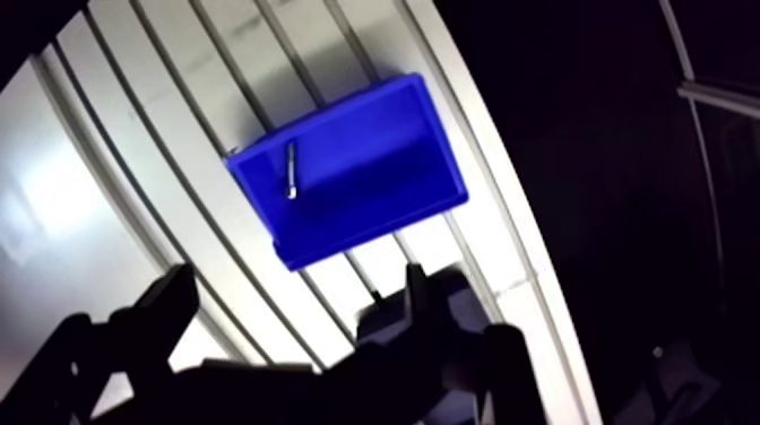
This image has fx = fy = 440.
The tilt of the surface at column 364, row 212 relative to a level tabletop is 83 deg.
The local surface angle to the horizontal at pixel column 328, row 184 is 4 deg.
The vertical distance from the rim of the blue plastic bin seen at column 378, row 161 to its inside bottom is 0.070 metres.
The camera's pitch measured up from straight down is 21 deg.
